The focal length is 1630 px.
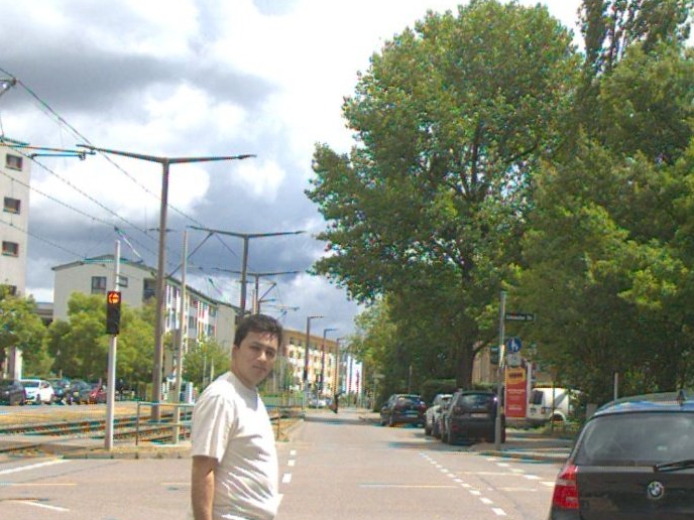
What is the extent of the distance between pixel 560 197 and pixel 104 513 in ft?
114

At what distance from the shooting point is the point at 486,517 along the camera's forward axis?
18.6m

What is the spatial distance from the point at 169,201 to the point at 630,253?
24.1 metres

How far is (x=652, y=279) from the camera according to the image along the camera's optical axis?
4260 centimetres

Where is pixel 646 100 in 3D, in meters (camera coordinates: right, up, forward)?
(8.92, 4.55, 48.35)

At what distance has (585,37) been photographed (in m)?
79.0

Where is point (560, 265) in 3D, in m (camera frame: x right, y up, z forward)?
(6.52, -0.16, 49.60)

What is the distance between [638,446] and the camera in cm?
1000

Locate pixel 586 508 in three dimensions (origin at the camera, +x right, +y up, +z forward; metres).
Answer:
(1.43, -1.41, 9.60)

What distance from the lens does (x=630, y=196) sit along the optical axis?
46.4 metres

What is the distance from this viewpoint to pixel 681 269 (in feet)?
140

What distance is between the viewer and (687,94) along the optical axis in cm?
4742

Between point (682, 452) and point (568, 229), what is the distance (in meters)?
42.8

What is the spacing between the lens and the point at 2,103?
3253 centimetres

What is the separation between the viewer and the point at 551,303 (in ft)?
169
